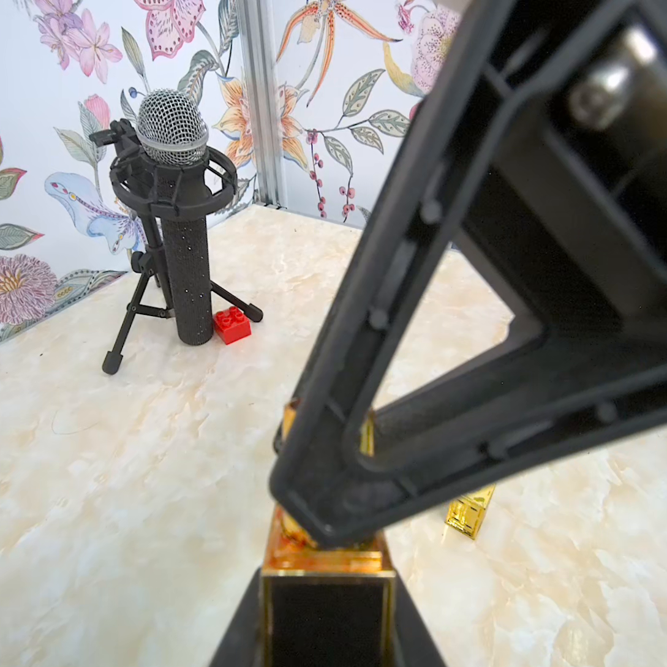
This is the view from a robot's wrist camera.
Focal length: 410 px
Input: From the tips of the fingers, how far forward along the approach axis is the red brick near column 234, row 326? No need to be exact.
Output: 36 cm or so.
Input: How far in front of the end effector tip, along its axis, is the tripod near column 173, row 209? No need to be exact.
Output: About 26 cm.
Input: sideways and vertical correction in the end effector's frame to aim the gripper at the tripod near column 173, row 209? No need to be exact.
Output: Shift 12 cm left and 4 cm up.
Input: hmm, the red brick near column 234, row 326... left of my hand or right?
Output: left
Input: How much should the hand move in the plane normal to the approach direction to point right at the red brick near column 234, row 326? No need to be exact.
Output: It's 10 cm left and 9 cm down.
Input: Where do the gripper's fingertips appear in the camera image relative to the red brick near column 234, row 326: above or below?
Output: The gripper's fingertips appear below the red brick near column 234, row 326 in the camera image.
